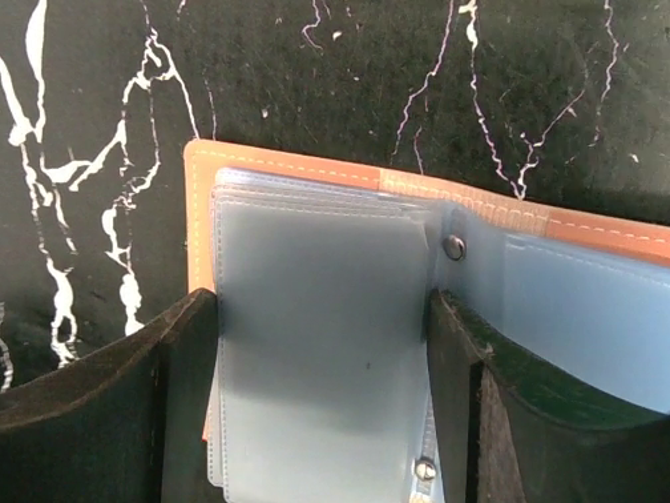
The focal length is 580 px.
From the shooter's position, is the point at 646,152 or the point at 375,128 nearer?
the point at 646,152

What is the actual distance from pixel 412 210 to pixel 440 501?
0.092 metres

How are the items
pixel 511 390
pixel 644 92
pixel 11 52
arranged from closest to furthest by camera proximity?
pixel 511 390
pixel 644 92
pixel 11 52

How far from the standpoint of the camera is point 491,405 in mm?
82

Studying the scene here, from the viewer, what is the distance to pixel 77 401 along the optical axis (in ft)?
0.252

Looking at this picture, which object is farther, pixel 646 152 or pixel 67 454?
pixel 646 152

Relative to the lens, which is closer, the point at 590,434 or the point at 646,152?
the point at 590,434

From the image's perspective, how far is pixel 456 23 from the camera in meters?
0.127

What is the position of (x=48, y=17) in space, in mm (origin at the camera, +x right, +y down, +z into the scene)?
(-87, -71, 174)

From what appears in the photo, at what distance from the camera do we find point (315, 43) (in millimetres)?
142

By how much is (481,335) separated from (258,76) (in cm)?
9.0

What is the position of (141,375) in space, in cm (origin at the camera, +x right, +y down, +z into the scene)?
(-3.0, 1.9, 9.1)

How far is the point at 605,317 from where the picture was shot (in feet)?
0.433

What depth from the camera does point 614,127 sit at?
12.1 centimetres

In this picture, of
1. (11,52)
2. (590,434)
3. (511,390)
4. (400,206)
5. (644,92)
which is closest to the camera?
(590,434)

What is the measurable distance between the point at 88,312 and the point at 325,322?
0.109 meters

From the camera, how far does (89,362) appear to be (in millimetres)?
96

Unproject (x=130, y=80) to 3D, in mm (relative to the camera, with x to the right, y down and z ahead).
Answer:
(-60, -50, 169)

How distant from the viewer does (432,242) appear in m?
0.140

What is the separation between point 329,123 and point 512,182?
4.9 centimetres

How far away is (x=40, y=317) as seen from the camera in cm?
22.8

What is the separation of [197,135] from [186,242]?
0.036 metres

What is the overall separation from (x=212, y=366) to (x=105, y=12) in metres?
0.106
